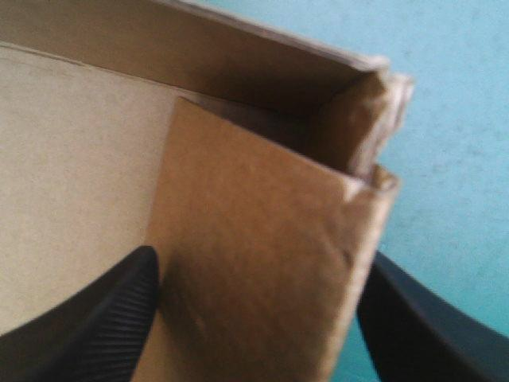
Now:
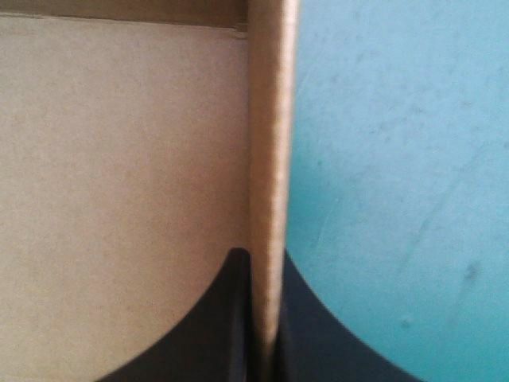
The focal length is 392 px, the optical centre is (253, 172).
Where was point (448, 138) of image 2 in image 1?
out of view
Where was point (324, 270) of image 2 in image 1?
hidden
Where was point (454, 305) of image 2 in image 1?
out of view
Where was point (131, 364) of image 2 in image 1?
on the gripper
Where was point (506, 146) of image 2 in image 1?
out of view
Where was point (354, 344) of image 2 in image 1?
on the gripper
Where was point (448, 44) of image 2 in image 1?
out of view
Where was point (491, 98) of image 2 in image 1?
out of view
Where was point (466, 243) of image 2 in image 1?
out of view
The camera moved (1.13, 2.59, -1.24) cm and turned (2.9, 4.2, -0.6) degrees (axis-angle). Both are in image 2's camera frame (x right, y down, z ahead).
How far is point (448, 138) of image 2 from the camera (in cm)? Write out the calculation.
Same point in image 1: out of view, so can't triangulate
Depth by eye ≈ 17.7 cm
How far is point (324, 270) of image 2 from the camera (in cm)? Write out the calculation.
Same point in image 1: hidden, so can't triangulate
Depth by eye ≈ 18.6 cm
